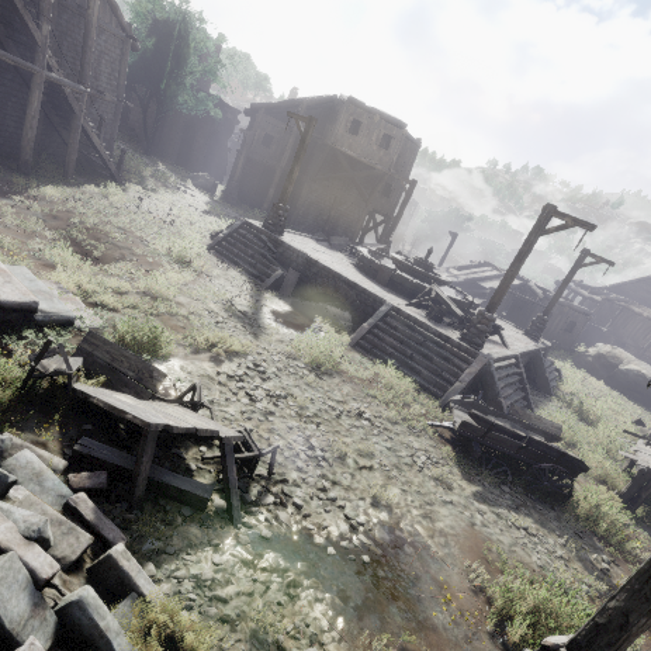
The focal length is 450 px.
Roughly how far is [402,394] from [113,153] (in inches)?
968

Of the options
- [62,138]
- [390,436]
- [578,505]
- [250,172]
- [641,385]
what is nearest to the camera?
[390,436]

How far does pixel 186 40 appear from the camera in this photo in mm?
32826

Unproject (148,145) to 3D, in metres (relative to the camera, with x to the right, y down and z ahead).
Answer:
(-14.05, -14.05, 36.55)

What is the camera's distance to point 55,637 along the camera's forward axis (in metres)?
3.42

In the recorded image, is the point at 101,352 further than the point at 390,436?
No

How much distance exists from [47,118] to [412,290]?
712 inches

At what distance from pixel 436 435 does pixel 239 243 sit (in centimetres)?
1212

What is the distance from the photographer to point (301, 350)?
12455mm

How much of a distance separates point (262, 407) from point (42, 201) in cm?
1312

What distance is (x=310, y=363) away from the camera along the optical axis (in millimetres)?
12111

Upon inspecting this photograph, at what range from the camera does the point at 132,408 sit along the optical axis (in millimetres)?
5895

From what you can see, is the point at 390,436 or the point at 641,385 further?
the point at 641,385

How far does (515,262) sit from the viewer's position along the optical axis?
47.6ft

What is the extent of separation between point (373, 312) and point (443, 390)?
400 centimetres

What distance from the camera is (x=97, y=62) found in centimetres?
2247

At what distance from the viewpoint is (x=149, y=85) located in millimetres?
34709

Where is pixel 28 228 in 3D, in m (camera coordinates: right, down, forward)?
(-9.37, -3.02, 14.20)

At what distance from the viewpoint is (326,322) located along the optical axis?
53.0 feet

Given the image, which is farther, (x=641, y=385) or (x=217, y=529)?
(x=641, y=385)

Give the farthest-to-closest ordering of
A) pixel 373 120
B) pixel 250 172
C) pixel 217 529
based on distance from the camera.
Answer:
1. pixel 250 172
2. pixel 373 120
3. pixel 217 529

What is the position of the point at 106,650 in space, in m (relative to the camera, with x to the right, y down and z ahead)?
(-1.89, 2.79, 3.55)

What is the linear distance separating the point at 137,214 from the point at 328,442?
14755mm
